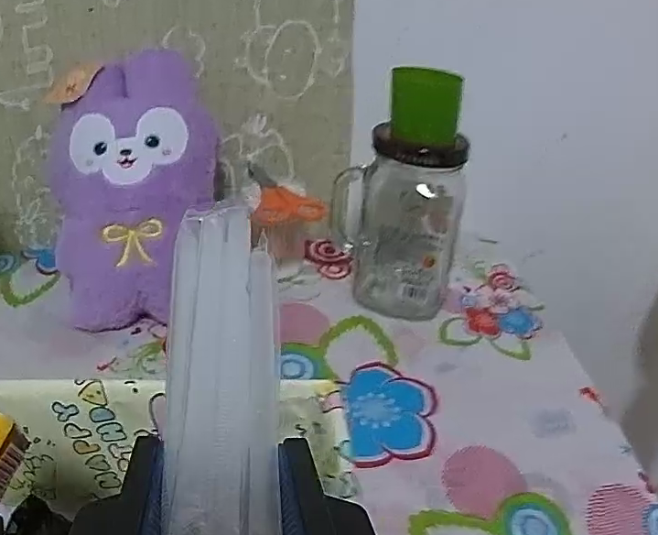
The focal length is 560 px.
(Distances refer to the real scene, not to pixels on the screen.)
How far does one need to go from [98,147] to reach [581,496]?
1.346ft

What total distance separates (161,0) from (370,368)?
340mm

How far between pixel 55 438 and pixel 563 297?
1.946ft

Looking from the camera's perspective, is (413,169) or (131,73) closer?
(413,169)

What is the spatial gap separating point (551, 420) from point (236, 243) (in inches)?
11.89

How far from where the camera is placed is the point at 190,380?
11.9 cm

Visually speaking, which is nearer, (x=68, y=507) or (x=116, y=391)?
(x=116, y=391)

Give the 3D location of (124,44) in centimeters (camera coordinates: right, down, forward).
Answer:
(-16.8, -19.6, 43.6)

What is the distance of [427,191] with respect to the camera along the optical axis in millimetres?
395

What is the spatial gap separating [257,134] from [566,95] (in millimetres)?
315

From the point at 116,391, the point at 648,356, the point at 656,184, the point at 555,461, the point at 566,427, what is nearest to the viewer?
the point at 116,391

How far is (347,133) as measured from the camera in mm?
512

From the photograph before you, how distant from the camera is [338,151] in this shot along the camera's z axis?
1.701 feet

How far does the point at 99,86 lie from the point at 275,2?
0.16 m

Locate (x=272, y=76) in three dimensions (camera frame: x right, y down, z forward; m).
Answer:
(-0.045, -0.167, 0.474)

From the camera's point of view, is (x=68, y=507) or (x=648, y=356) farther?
(x=648, y=356)

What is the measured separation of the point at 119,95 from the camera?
412 mm

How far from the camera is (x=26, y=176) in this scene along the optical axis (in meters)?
0.47

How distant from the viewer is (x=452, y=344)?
423mm

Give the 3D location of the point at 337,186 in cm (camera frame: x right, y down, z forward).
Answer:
(0.9, -7.7, 53.4)

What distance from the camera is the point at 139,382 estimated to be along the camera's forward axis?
225 mm

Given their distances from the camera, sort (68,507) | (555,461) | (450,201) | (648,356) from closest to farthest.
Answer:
(68,507)
(555,461)
(450,201)
(648,356)

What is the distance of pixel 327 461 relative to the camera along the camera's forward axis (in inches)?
8.24
